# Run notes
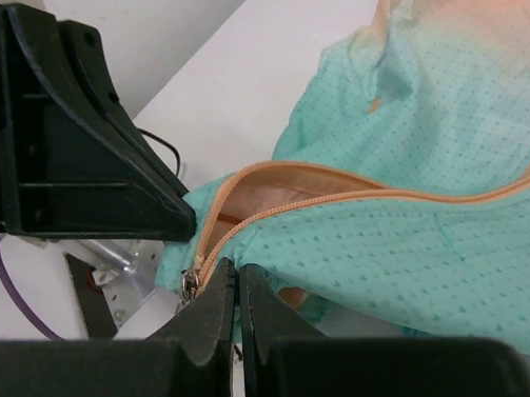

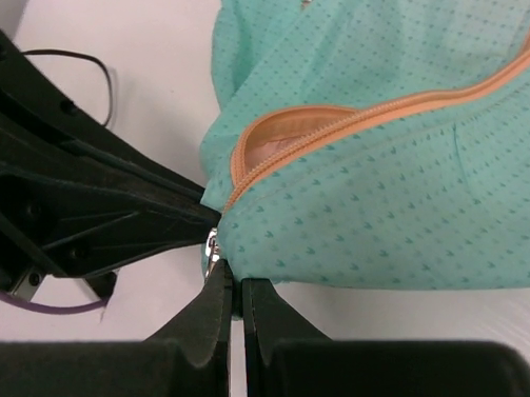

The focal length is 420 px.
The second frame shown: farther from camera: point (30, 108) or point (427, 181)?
point (427, 181)
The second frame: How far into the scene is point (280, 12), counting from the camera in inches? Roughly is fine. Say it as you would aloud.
twelve inches
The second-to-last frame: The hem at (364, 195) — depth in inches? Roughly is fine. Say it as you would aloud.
eight inches
